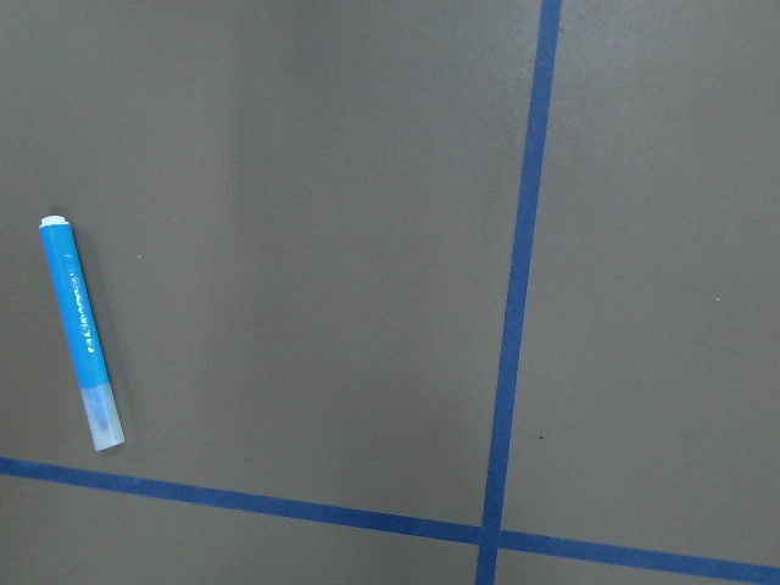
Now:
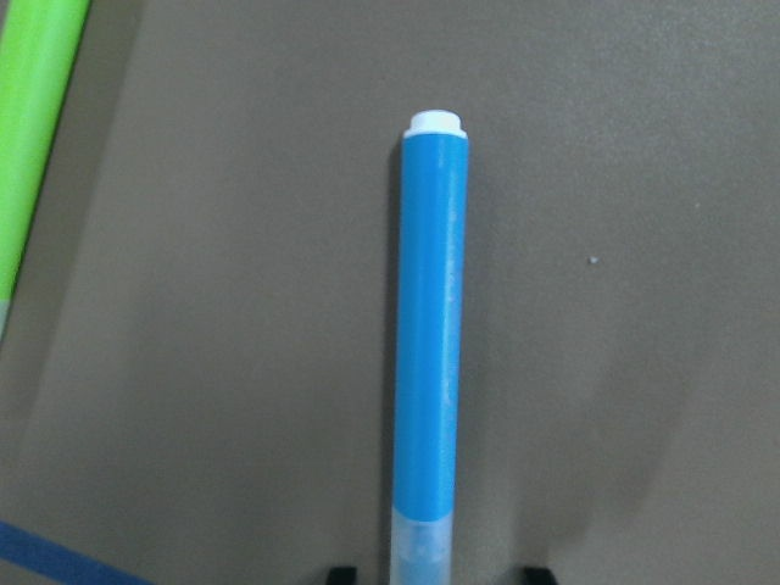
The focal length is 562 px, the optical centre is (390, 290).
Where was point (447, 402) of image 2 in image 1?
[84, 334]
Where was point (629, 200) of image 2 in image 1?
[148, 227]
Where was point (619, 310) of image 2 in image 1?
[158, 275]
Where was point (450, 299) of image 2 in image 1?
[73, 291]
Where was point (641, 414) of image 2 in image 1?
[181, 319]
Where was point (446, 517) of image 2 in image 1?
[99, 384]
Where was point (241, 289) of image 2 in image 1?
[4, 313]
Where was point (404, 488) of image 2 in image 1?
[77, 376]
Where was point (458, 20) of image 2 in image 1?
[59, 175]
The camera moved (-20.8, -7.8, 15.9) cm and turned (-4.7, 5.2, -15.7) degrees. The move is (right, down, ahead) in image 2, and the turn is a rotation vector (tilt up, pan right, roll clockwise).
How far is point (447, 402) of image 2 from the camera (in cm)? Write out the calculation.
In image 1: (84, 334)
Lens distortion: small
Without the rotation = (84, 334) rotated by (4.7, -5.2, 15.7) degrees = (20, 193)
Parallax in x = 20 - 447 = -427 px
Pixels from centre = 20 - 390 = -370 px
Depth = (focal length · move right - pixels from centre · move ahead) / parallax = (562 · (-20.8) - (-370) · 15.9) / (-427) = (-11689.6 - (-5883)) / (-427) = -5806.6 / (-427) = 13.6 cm
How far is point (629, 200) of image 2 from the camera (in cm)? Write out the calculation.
In image 1: (148, 227)
Lens distortion: small
Without the rotation = (148, 227) rotated by (4.7, -5.2, 15.7) degrees = (115, 102)
Parallax in x = 115 - 629 = -514 px
Pixels from centre = 115 - 390 = -275 px
Depth = (focal length · move right - pixels from centre · move ahead) / parallax = (562 · (-20.8) - (-275) · 15.9) / (-514) = (-11689.6 - (-4372.5)) / (-514) = -7317.1 / (-514) = 14.2 cm
